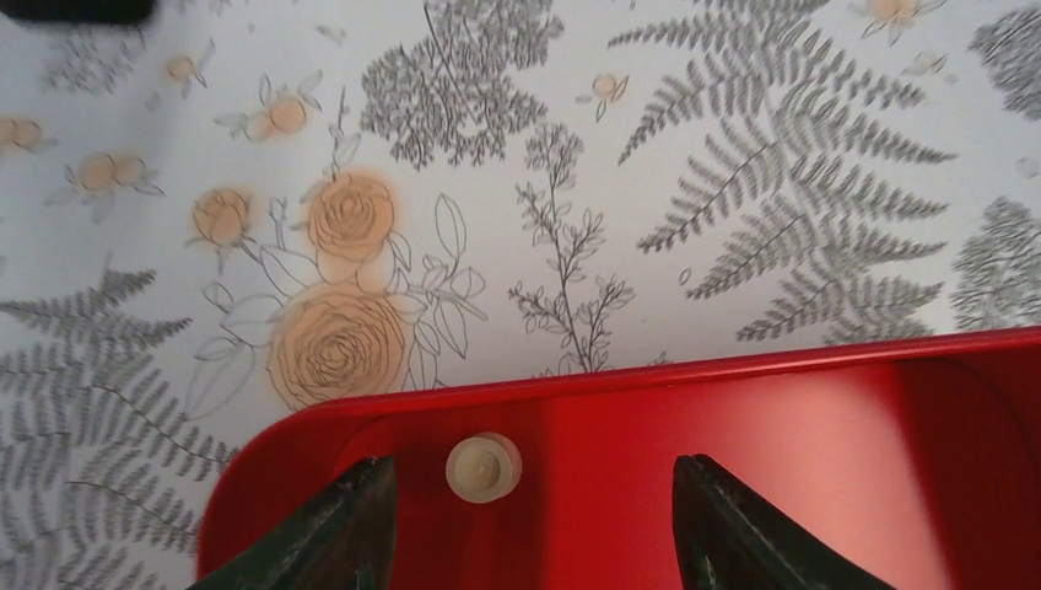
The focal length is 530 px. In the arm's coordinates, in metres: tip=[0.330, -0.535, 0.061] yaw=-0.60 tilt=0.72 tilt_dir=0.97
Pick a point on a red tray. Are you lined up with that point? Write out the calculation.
Red tray: at (877, 435)
Spot straight below the gripper: (534, 475)
Error right in the picture ≈ 0.091 m
Error up in the picture ≈ 0.009 m
Picture right, in the arm's axes = (cos(yaw), sin(yaw)) = (cos(-0.60), sin(-0.60)) = (0.825, -0.565)
Picture up, in the arm's axes = (-sin(yaw), cos(yaw)) = (0.565, 0.825)
Move = error right × picture right + error up × picture up = 0.091 × (0.825, -0.565) + 0.009 × (0.565, 0.825) = (0.080, -0.044) m
New position = tip + move = (0.330, -0.535) + (0.080, -0.044) = (0.410, -0.579) m
Length of the move = √(0.080² + (-0.044)²) = 0.091 m
Lined up (within 0.02 m)? 0.091 ≥ 0.02, so no
